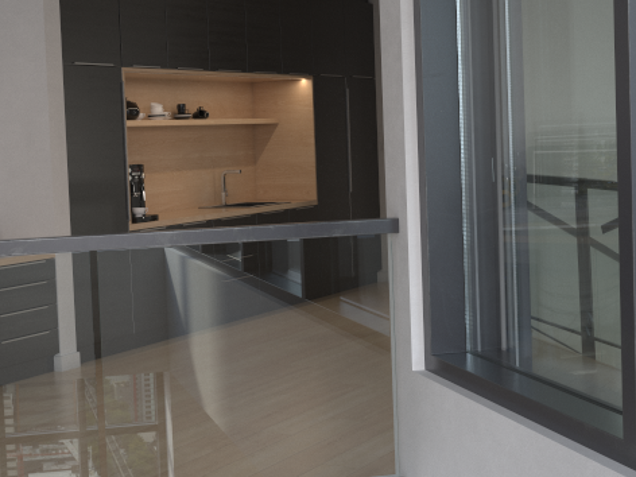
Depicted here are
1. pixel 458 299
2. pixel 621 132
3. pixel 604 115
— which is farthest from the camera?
pixel 458 299

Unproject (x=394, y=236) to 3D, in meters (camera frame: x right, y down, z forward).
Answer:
(0.25, -0.01, 4.08)

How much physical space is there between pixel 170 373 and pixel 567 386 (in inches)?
50.1

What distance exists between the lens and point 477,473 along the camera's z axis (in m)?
3.52

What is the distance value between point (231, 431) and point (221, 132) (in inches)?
245

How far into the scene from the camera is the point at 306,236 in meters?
3.94

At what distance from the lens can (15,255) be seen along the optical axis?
12.1ft

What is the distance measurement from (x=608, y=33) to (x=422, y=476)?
1.64 meters

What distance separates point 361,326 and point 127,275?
2.66ft

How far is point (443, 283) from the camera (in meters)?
3.93

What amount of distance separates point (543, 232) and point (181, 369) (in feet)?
4.10

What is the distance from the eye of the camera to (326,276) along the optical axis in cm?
399

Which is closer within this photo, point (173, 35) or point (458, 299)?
point (458, 299)

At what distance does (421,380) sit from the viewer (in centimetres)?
392

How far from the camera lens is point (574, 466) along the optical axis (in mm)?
2955

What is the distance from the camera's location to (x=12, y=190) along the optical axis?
7.38m

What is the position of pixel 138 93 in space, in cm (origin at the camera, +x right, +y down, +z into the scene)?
(-136, -109, 893)

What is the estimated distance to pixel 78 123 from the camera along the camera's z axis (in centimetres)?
743

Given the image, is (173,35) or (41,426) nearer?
(41,426)

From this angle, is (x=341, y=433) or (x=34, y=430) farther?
(x=341, y=433)

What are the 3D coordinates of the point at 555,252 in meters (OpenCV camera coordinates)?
(0.65, 0.04, 3.34)

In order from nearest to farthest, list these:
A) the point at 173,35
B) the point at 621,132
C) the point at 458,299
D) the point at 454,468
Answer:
the point at 621,132 → the point at 454,468 → the point at 458,299 → the point at 173,35

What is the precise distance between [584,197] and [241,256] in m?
1.20
